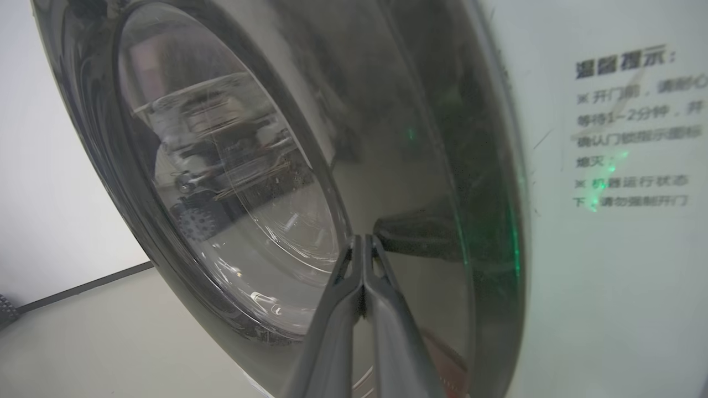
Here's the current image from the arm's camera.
Please tell me whether the spot at pixel (x=171, y=379) or the spot at pixel (x=154, y=338) is farther from the camera.
A. the spot at pixel (x=154, y=338)
B. the spot at pixel (x=171, y=379)
A
Please tell me whether the spot at pixel (x=193, y=288) or the spot at pixel (x=142, y=366) is farther from the camera.
A. the spot at pixel (x=142, y=366)
B. the spot at pixel (x=193, y=288)
A
Please tell me whether the spot at pixel (x=227, y=385) or the spot at pixel (x=106, y=380) is farther from the camera.
A. the spot at pixel (x=227, y=385)
B. the spot at pixel (x=106, y=380)
B
Where along the depth axis is the spot at pixel (x=143, y=321), counting from the camera?
A. 1881 millimeters
B. 945 millimeters
B
Now find how far the spot at pixel (x=143, y=321) is from the spot at pixel (x=227, y=385).
A. 975 millimeters
B. 543 millimeters
B
Distance of the spot at pixel (x=171, y=379) relative to the spot at pixel (x=106, y=380)?
A. 252 millimeters
B. 500 millimeters
C. 127 millimeters
A
